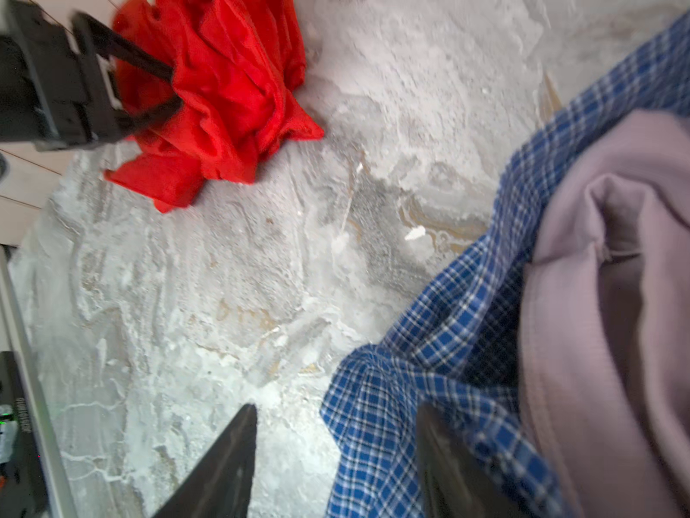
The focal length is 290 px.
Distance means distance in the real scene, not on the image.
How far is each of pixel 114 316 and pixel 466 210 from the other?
0.334 metres

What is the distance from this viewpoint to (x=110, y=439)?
25.1 centimetres

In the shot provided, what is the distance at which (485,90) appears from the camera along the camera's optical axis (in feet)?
0.581

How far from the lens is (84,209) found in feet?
1.199

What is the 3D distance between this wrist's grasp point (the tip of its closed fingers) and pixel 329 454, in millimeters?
95

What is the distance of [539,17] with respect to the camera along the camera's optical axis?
172 mm

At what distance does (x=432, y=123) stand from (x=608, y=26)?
0.097 metres

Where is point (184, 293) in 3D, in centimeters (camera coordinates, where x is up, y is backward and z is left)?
(-2.8, -25.1, 14.1)

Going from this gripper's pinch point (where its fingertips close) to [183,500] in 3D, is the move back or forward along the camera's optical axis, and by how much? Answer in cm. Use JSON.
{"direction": "back", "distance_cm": 3.6}

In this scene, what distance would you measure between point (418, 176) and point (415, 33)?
106 millimetres

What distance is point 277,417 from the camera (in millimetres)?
190

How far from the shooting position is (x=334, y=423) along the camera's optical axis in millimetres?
129

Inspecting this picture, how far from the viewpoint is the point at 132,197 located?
0.322 meters

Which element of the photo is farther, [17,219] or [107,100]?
[17,219]

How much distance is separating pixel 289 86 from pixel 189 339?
0.693 ft

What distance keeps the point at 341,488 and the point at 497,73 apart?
0.736 feet

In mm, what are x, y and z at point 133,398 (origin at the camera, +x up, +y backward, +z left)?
(-114, -251, 185)

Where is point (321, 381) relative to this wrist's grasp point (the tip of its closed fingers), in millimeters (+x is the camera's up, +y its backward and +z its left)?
(-23, -87, 12)

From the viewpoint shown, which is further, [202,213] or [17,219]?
[17,219]

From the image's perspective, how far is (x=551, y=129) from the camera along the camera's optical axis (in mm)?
95

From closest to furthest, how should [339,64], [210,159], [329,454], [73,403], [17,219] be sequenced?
[329,454] → [210,159] → [339,64] → [73,403] → [17,219]

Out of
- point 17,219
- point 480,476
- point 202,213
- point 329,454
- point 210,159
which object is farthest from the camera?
point 17,219

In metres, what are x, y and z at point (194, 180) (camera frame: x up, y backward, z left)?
(0.065, -0.252, 0.133)

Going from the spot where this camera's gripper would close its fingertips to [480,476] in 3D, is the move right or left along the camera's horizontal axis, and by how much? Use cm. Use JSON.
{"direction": "right", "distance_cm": 3.2}

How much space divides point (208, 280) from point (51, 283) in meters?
0.283

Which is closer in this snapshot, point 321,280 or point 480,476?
point 480,476

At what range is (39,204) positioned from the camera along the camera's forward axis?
42.5cm
